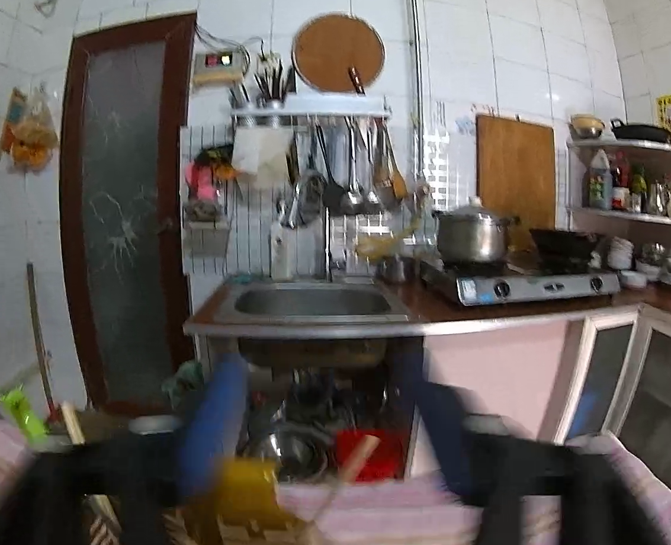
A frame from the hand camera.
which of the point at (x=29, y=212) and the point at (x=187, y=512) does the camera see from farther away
the point at (x=29, y=212)
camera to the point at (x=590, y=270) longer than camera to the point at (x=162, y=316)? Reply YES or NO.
NO
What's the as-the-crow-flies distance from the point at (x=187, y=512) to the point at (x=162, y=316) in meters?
1.43m
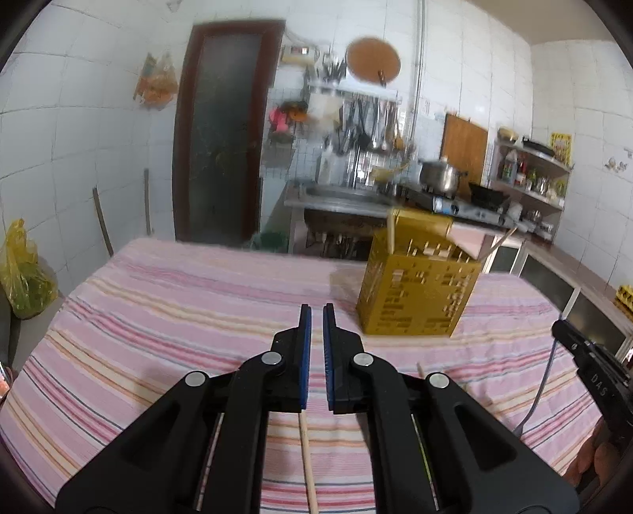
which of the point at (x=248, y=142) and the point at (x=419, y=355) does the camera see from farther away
the point at (x=248, y=142)
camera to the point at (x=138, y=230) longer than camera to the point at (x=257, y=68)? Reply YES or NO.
YES
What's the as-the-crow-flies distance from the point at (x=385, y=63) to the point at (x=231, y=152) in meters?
1.19m
